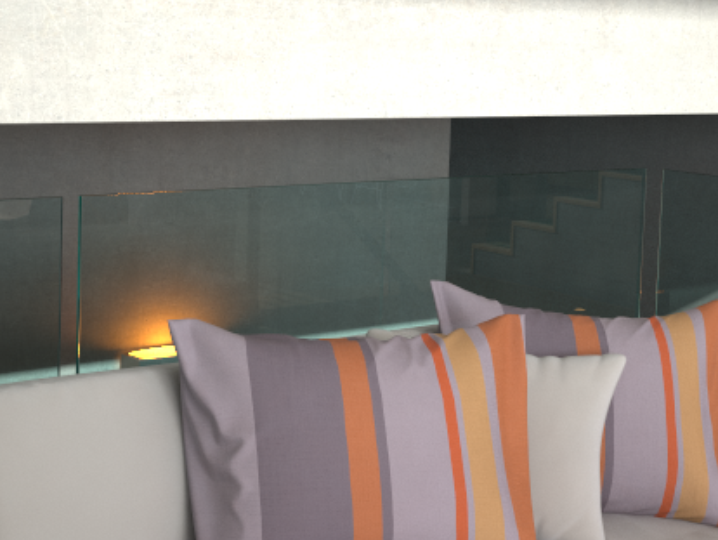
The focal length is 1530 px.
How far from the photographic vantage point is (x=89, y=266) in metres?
3.86

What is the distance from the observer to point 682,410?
323 centimetres

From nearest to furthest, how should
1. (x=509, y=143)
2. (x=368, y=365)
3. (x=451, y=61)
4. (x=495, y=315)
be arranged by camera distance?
(x=368, y=365) < (x=495, y=315) < (x=451, y=61) < (x=509, y=143)

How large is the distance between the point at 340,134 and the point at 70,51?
263cm

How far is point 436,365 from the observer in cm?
292

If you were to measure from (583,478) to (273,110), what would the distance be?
1099mm

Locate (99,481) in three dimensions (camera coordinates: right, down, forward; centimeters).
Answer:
(-47, 38, 283)

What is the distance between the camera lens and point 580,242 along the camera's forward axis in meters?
4.96

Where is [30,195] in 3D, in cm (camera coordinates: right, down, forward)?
(-106, -24, 501)

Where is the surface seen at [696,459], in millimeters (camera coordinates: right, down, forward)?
(706, 394, 3211)

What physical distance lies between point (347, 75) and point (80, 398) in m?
1.15

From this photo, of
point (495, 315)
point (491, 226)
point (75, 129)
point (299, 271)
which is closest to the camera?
point (495, 315)

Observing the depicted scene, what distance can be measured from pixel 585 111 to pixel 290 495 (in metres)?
1.76

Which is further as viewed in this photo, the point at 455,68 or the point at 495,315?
the point at 455,68

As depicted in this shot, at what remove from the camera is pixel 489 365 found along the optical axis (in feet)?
9.78

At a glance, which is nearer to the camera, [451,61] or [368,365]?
[368,365]

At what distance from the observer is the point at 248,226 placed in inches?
163

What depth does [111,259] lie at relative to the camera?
390 centimetres

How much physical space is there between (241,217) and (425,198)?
2.13ft

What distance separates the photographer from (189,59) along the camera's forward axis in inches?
132

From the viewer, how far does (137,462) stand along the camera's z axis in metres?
2.89

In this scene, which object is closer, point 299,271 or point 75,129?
point 299,271

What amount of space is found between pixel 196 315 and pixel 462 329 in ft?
4.01
